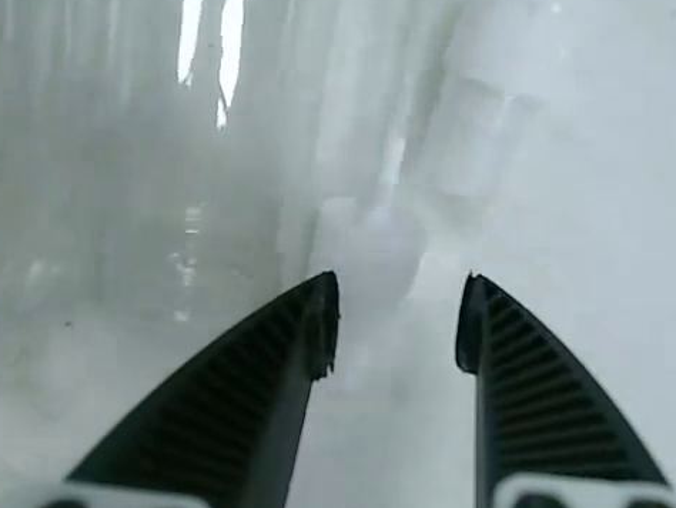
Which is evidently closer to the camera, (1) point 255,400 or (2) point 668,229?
(1) point 255,400

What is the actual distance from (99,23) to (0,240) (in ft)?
0.180

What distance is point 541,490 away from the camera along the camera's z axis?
0.078 metres

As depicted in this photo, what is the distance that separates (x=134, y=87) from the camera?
14.0 cm

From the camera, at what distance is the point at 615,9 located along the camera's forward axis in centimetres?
12.9

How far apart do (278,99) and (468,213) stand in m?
0.049

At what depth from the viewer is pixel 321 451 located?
166 millimetres

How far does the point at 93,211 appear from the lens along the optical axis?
0.149m

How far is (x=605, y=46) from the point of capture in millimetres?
131

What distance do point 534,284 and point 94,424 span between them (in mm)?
114

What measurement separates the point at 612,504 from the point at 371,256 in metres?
0.082

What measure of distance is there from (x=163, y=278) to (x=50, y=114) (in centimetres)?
4.3

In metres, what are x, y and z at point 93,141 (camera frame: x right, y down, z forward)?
(-0.053, -0.025, 0.144)

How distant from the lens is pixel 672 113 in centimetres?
13.4

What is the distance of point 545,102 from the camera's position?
0.444ft

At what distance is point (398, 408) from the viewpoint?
16.1 centimetres

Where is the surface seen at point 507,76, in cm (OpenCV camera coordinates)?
(3.6, -3.8, 13.4)

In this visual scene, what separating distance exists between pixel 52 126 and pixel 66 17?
2.3 centimetres

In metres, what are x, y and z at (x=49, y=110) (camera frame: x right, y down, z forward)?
(-0.062, -0.031, 0.143)
